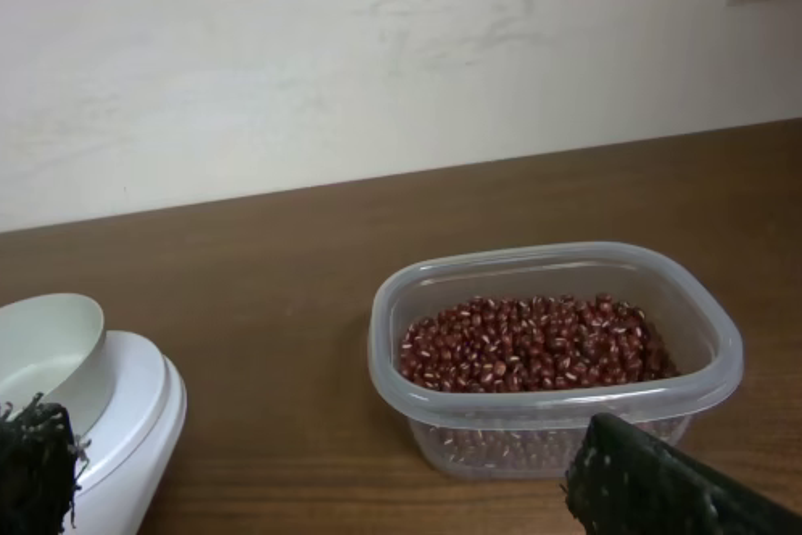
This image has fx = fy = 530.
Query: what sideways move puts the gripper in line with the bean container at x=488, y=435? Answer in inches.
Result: right 2.7 in
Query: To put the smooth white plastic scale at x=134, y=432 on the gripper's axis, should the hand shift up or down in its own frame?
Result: down
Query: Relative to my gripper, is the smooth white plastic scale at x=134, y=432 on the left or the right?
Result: left
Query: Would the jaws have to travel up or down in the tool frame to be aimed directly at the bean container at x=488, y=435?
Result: down
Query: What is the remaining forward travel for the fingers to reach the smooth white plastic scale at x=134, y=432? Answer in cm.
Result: around 14.5 cm
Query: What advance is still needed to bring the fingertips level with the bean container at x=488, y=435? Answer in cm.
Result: around 10.4 cm
